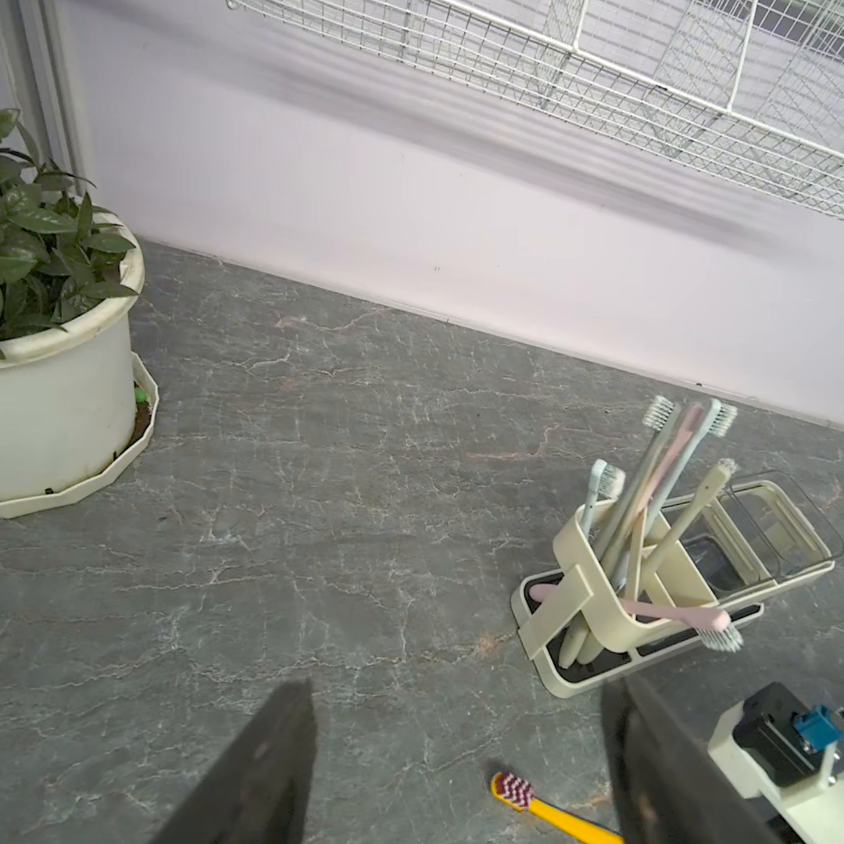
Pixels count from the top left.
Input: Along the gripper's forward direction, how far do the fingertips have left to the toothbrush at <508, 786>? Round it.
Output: Approximately 13 centimeters.
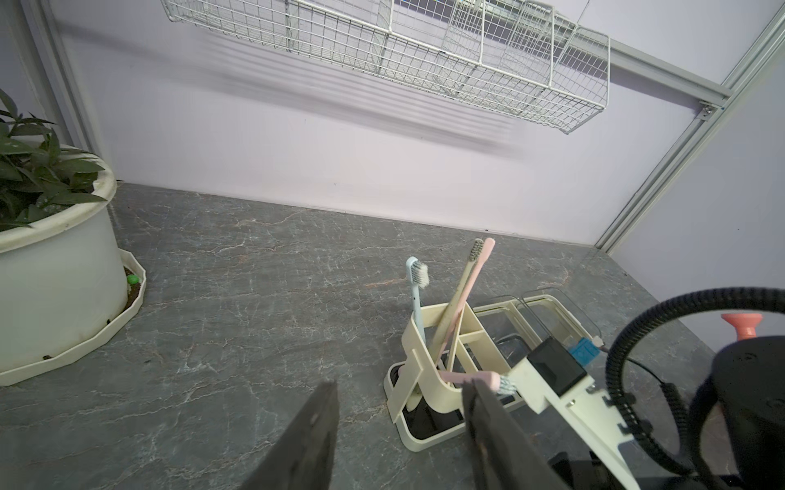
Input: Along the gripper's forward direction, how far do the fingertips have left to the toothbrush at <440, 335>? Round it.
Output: Approximately 14 centimeters.
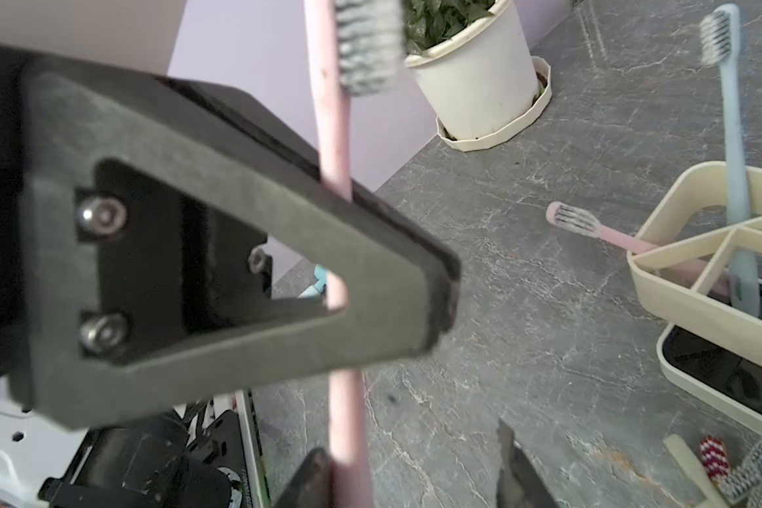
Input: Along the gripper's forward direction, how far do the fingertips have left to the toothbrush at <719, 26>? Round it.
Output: Approximately 15 centimeters.
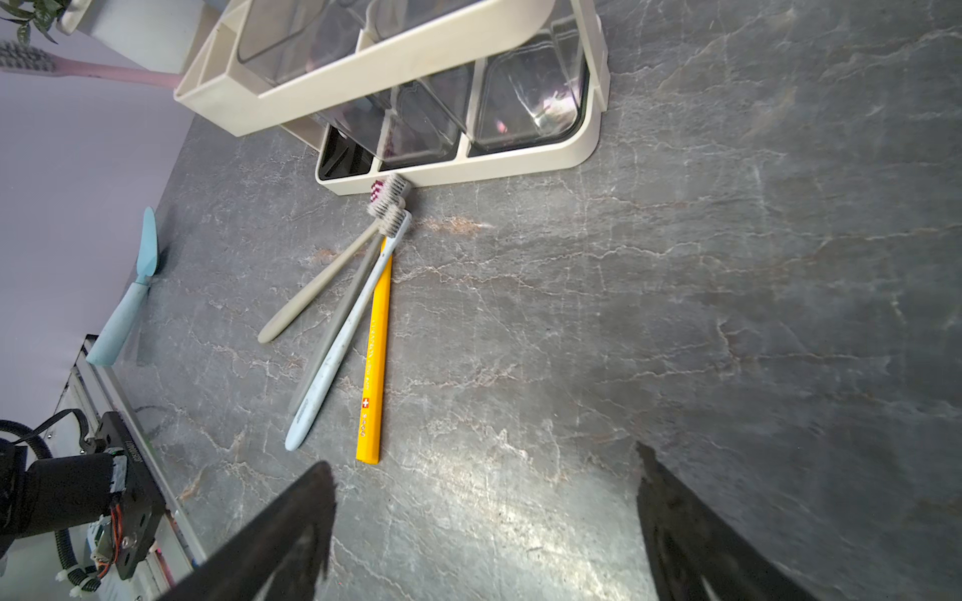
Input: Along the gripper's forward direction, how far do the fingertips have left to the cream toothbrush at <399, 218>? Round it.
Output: Approximately 16 centimeters.
